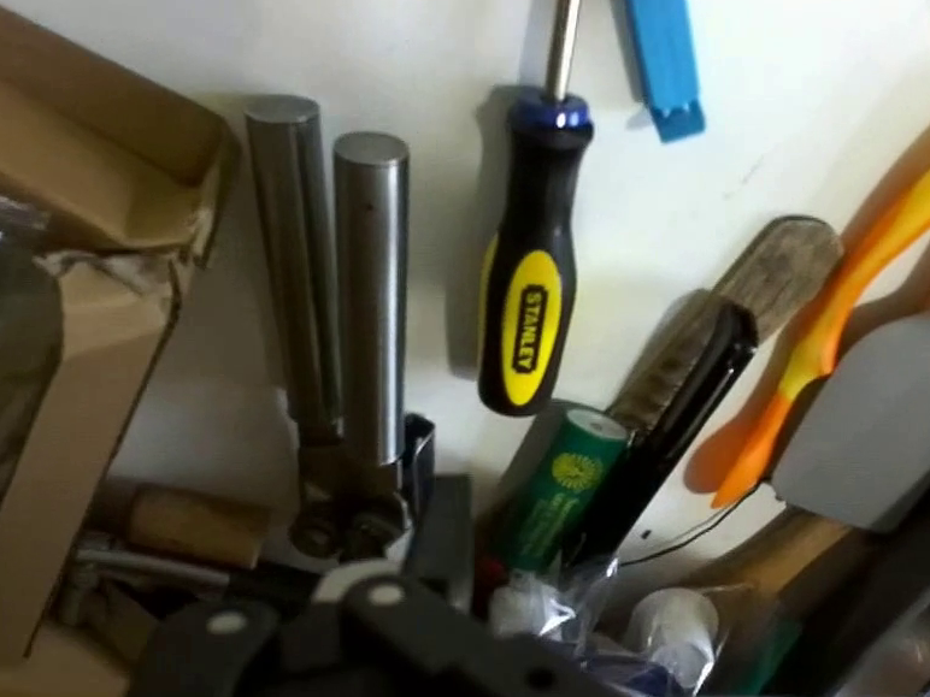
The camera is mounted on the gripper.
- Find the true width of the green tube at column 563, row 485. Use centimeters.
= 2.2
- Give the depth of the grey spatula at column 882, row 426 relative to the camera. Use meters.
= 0.287
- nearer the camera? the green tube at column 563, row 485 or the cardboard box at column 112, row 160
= cardboard box
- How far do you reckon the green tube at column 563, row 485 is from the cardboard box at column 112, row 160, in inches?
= 6.4
